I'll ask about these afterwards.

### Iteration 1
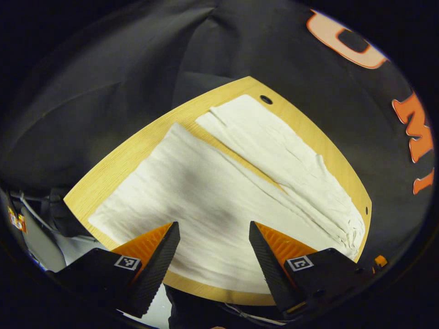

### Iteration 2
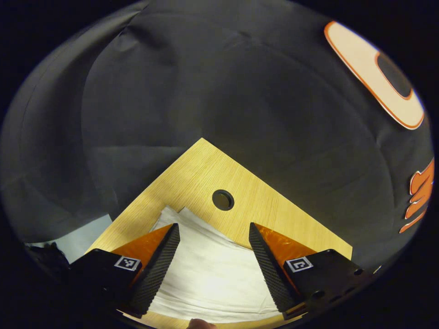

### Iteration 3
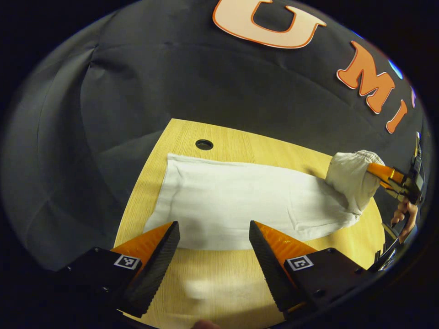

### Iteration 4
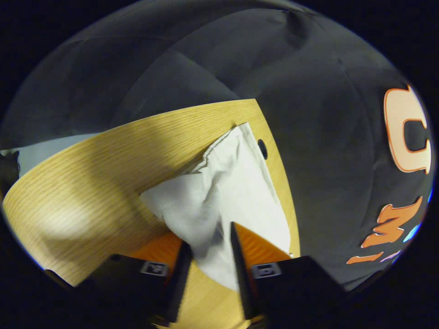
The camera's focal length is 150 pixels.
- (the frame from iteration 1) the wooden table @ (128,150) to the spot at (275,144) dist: 34 cm.
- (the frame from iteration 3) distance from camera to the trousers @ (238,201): 32 cm.
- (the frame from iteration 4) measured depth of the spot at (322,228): 51 cm.
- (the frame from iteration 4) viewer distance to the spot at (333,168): 38 cm.
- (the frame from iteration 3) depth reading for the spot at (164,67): 32 cm.
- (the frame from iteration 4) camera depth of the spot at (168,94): 39 cm.
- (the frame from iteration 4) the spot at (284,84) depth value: 33 cm.
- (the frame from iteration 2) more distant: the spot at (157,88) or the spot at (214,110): The spot at (214,110).
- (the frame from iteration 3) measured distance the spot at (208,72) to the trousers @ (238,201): 41 cm.
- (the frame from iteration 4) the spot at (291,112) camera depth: 38 cm.
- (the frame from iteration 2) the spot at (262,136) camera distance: 32 cm.
